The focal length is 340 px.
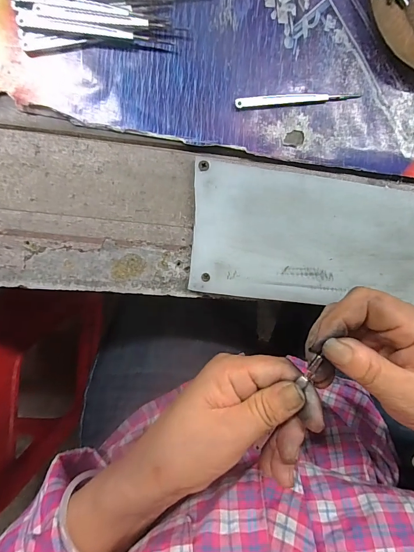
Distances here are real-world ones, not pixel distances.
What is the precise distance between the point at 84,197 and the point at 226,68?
135mm

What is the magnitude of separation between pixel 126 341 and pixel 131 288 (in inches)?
5.90

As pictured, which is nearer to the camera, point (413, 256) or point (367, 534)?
point (367, 534)

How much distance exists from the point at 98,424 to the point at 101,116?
30.2cm

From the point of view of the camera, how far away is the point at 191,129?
234 millimetres

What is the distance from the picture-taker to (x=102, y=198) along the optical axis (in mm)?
239

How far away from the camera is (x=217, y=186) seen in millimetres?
234

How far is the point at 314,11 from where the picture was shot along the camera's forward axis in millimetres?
230

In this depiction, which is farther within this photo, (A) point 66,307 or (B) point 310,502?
(A) point 66,307

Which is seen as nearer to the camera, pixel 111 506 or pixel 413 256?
pixel 111 506

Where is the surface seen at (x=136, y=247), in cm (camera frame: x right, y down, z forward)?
(-4.8, -2.1, 24.4)

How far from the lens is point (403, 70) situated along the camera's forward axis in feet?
0.772

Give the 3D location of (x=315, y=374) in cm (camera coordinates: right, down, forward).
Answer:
(6.8, 6.0, 20.6)

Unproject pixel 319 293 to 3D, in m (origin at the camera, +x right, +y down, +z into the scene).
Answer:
(0.086, 0.012, 0.246)

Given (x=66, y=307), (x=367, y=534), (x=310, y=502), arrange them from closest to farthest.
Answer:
1. (x=367, y=534)
2. (x=310, y=502)
3. (x=66, y=307)

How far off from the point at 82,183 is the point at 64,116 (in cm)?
4.3

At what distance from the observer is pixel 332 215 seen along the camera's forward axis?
0.791 feet

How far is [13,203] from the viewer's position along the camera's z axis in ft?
0.776

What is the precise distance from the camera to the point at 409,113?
0.240m

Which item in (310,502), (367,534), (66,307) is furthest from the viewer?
(66,307)

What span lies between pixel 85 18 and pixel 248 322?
1.168 ft

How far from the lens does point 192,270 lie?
0.240 metres

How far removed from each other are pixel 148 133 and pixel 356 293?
6.77 inches
